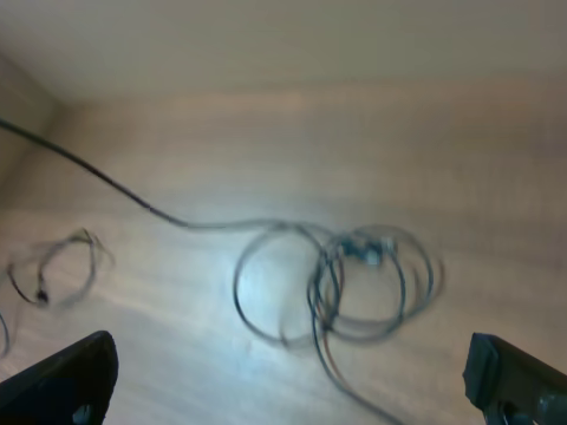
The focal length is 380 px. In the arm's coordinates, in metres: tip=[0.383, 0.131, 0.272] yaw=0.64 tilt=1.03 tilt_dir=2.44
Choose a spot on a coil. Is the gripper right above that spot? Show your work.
Coil: at (363, 280)
Spot straight below the gripper: (417, 421)
Gap right in the image ≈ -0.036 m
Gap up in the image ≈ 0.130 m
Image right, in the arm's axes = (cos(yaw), sin(yaw)) = (cos(0.64), sin(0.64)) = (0.802, 0.597)
Image up, in the arm's axes = (-sin(yaw), cos(yaw)) = (-0.597, 0.802)
Move = gap right * image right + gap up * image up = -0.036 * (0.802, 0.597) + 0.130 * (-0.597, 0.802) = (-0.106, 0.083) m
Target = tip + move = (0.383, 0.131) + (-0.106, 0.083) = (0.277, 0.214) m
Length of the move = sqrt((-0.106)^2 + 0.083^2) = 0.135 m
Lined up (within 0.02 m)? 0.135 >= 0.02, so no
